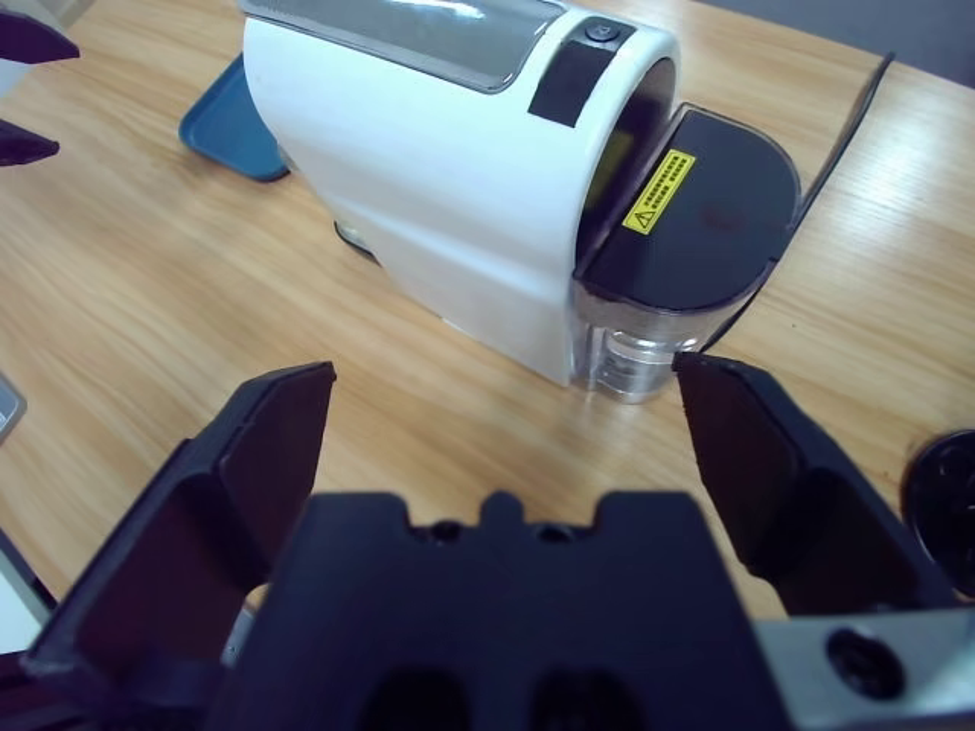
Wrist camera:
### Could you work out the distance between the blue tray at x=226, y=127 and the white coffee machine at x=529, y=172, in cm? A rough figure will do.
51 cm

